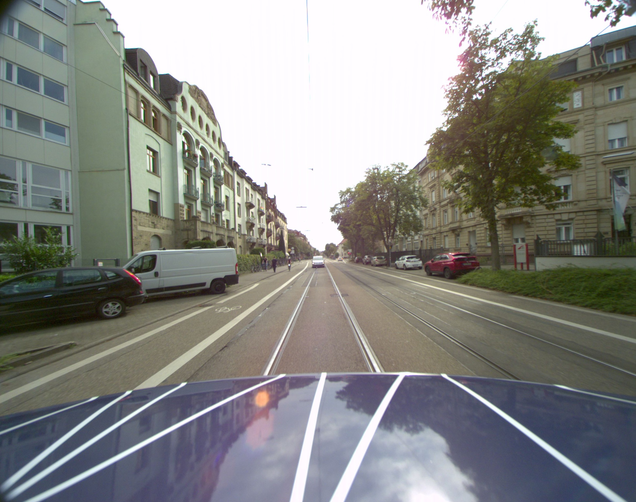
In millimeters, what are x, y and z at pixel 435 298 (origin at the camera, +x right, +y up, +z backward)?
(4529, -1821, -8830)

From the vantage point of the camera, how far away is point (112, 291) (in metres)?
7.03

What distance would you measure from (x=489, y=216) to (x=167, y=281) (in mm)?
15457

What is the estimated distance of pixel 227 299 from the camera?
10.8 metres

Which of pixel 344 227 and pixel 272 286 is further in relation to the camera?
pixel 344 227

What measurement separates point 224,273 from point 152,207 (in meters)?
13.1

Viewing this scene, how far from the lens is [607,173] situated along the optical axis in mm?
18907

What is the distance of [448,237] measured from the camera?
1343 inches

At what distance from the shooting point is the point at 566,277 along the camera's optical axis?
7.69m

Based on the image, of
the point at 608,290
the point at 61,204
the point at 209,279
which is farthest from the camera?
the point at 61,204

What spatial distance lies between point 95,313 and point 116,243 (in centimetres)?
1217

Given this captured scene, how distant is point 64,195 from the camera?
52.6 feet

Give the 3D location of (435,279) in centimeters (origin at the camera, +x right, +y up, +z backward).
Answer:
(797, -196, -1552)

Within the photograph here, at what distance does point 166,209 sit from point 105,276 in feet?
52.0

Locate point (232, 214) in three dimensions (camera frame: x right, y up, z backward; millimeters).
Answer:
(-12806, 5487, -35726)

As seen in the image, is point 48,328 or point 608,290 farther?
point 48,328

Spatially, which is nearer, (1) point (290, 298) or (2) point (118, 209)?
(1) point (290, 298)

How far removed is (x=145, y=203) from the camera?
60.1 ft

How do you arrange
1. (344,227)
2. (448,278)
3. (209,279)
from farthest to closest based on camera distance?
(344,227) → (448,278) → (209,279)

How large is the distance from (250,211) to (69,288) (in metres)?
38.7

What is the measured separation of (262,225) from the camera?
5178 cm

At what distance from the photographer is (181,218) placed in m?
21.9

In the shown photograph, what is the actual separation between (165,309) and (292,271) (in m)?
18.6
